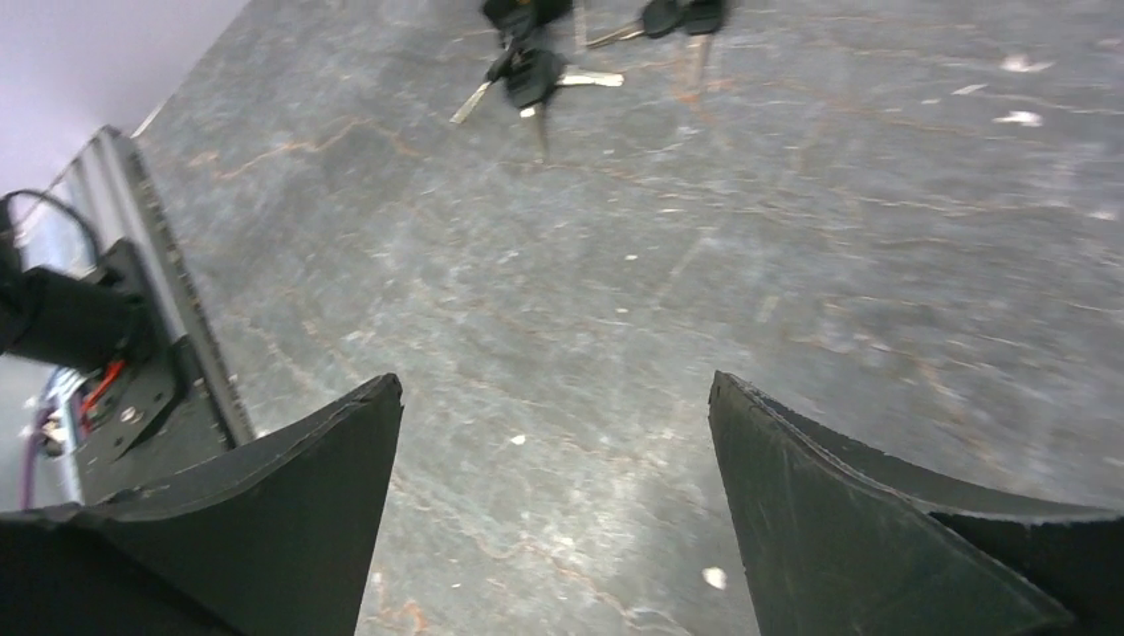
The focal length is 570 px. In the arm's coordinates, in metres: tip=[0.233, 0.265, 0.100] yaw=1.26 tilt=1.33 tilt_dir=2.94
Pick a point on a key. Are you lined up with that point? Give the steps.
Key: pixel (654, 29)
Spot straight below the gripper: (655, 450)
Gap right in the image ≈ 0.019 m
Gap up in the image ≈ 0.216 m
Image right, in the arm's axes = (cos(yaw), sin(yaw)) = (cos(1.26), sin(1.26)) = (0.306, 0.952)
Image up, in the arm's axes = (-sin(yaw), cos(yaw)) = (-0.952, 0.306)
Move = gap right * image right + gap up * image up = 0.019 * (0.306, 0.952) + 0.216 * (-0.952, 0.306) = (-0.200, 0.084) m
Target = tip + move = (0.233, 0.265) + (-0.200, 0.084) = (0.033, 0.349) m
Length of the move = sqrt((-0.200)^2 + 0.084^2) = 0.217 m
Lined up (within 0.02 m)? 0.217 >= 0.02, so no
